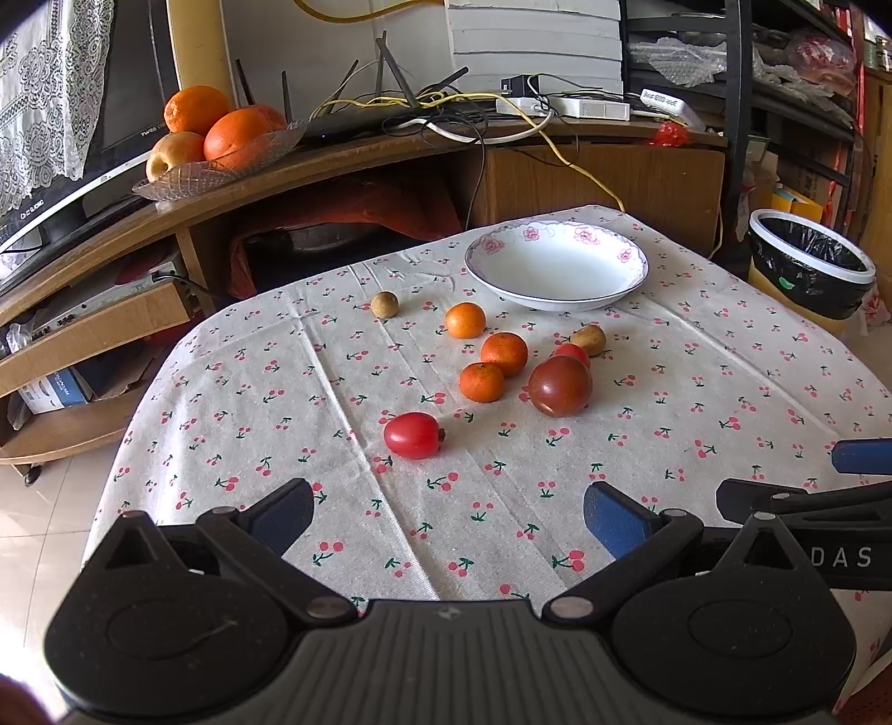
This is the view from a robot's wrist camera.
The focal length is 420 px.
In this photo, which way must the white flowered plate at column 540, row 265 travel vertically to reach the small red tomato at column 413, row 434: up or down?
down
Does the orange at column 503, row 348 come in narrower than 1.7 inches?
yes
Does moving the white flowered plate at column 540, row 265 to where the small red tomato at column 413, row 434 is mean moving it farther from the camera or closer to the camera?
closer
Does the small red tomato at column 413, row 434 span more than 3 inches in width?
no
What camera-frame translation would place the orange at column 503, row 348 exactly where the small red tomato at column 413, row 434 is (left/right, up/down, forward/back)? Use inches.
left by 2.2, then down by 2.1, then back by 1.9
